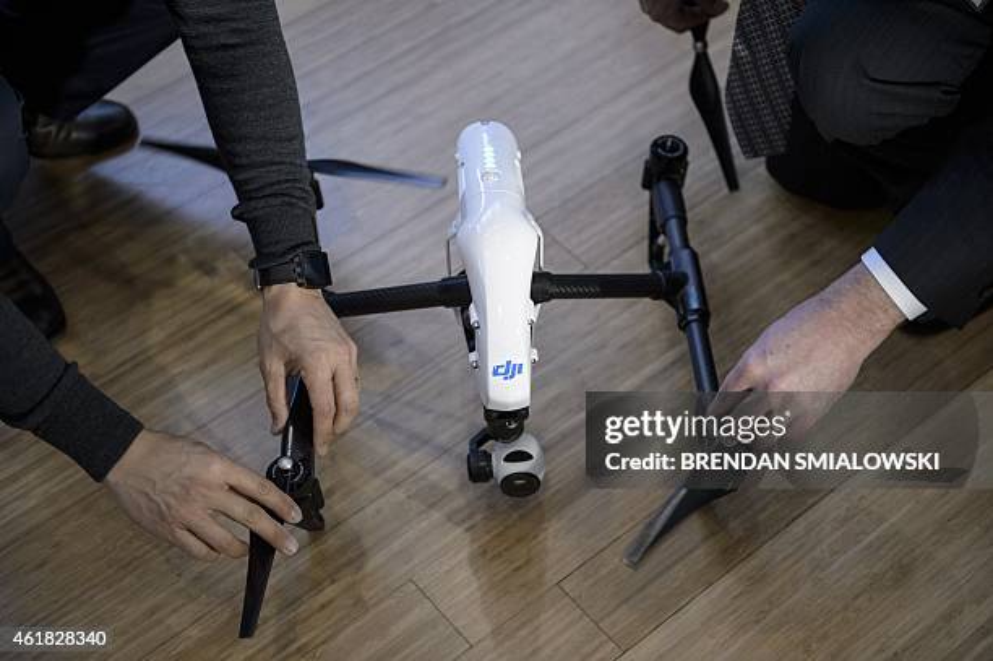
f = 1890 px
From the viewpoint of this photo, the black shoe at pixel 81,132 is 2.24 meters away.
The overall length of the black propeller at pixel 313,166 works out to 0.34 meters.
Tip to tip, the wristwatch measures about 0.07 meters.
The distance from the white shirt cuff at pixel 893,285 to the wristwatch at pixel 292,270 is 0.53 meters.
The distance from the camera to the white shirt cuff is 1.66 meters.
The image puts the black propeller at pixel 313,166 at a depth of 2.10 meters.
